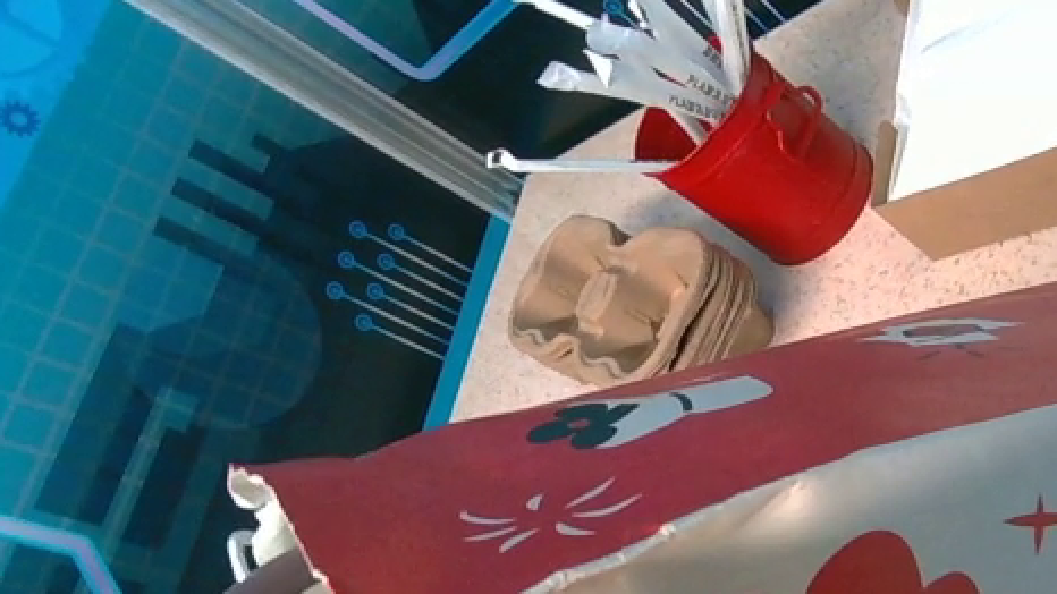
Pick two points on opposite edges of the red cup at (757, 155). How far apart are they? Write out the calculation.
True span ≈ 8.9 cm
Opposite edges: (715, 217), (805, 86)
Span in the image = √((805 - 715)² + (217 - 86)²) = 159 px
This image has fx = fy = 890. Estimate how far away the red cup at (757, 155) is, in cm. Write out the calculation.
Depth = focal length × true span / span in the image = 890 × 8.9 / 159 = 49.8 cm
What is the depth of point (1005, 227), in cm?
44.1
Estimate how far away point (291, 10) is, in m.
0.841
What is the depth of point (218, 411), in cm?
82.7
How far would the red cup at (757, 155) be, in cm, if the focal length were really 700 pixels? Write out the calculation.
Depth = focal length × true span / span in the image = 700 × 8.9 / 159 = 39.2 cm
